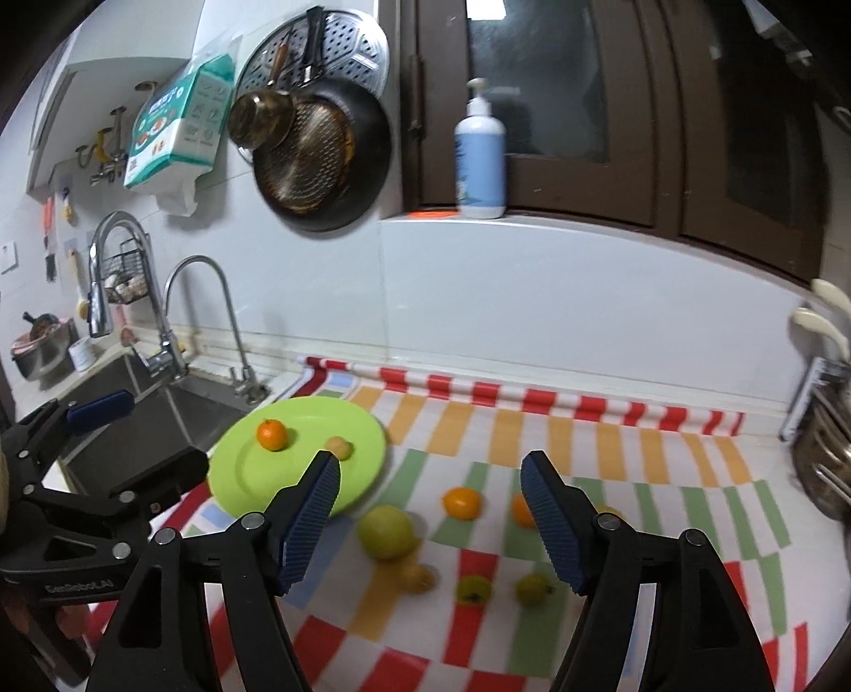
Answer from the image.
- depth check: the big yellow-green fruit vs the lime-green plate, which is farther
- the lime-green plate
- is the orange thinner than 2 cm across
True or false?
- false
- How far apart are the lime-green plate at [250, 479] and the big yellow-green fruit at [386, 532] in real space, point to point? A rough figure will do.
- 19 cm
